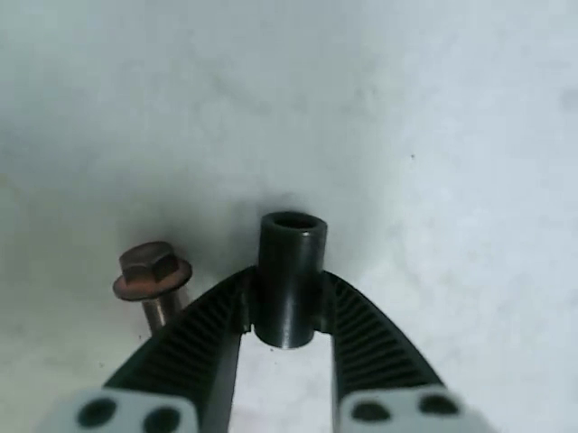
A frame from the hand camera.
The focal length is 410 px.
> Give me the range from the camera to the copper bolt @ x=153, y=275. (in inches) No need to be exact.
5
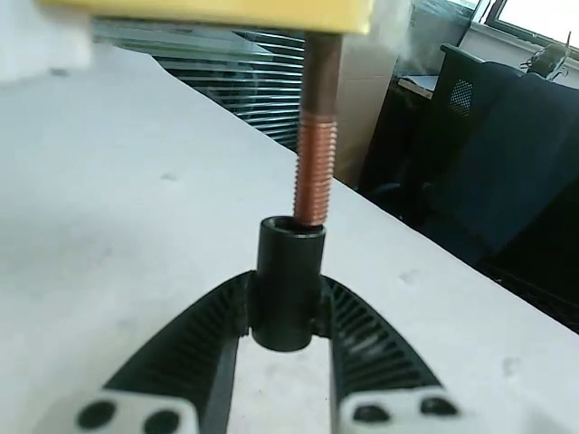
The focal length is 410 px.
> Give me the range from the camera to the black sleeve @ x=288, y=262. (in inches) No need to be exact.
4
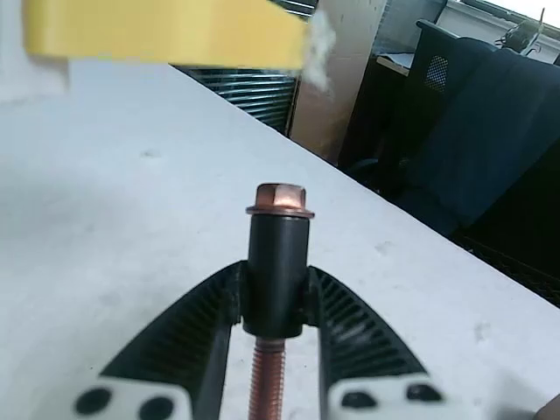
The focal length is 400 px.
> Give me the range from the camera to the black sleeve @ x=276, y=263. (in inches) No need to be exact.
5
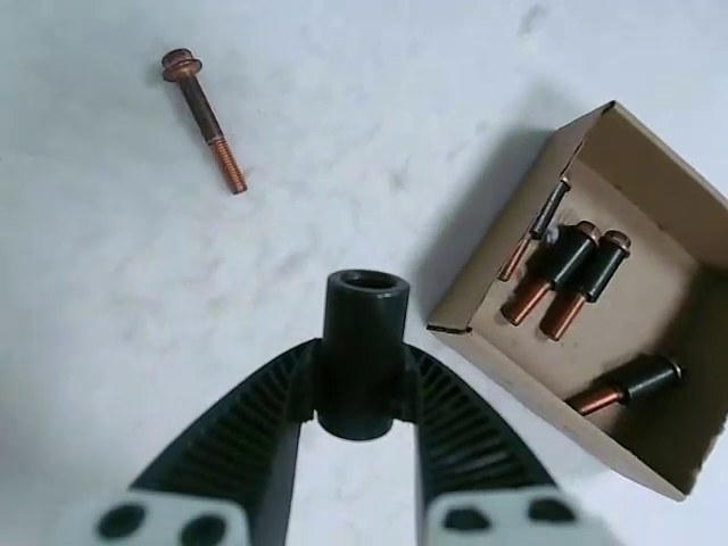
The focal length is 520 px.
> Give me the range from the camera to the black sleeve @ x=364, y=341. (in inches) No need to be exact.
5
